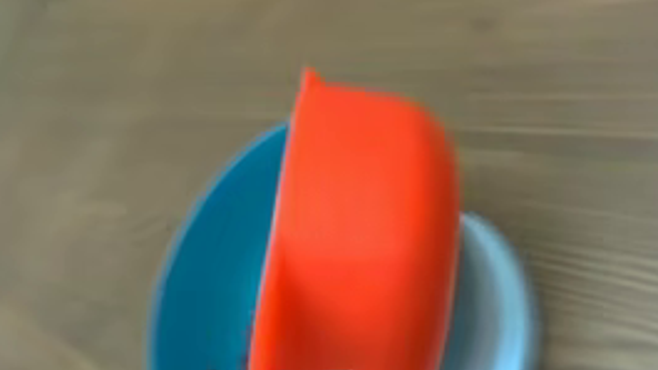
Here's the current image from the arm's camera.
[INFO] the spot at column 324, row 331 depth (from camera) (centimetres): 12
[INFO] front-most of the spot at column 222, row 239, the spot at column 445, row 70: spot at column 222, row 239
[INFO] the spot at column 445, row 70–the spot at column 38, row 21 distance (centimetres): 72
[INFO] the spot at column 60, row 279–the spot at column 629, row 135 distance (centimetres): 48
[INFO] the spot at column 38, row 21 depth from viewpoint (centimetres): 104
